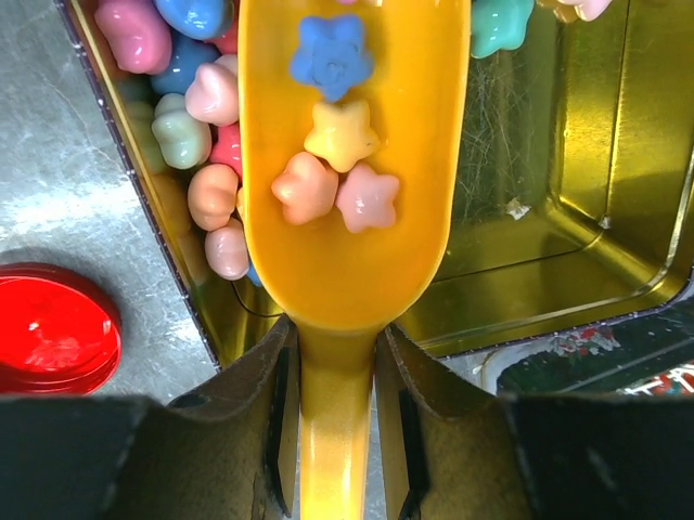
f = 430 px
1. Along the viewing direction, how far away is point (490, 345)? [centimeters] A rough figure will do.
16 centimetres
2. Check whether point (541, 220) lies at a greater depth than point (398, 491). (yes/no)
yes
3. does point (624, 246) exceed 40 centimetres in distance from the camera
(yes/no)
no
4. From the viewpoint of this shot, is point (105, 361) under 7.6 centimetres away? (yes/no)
no
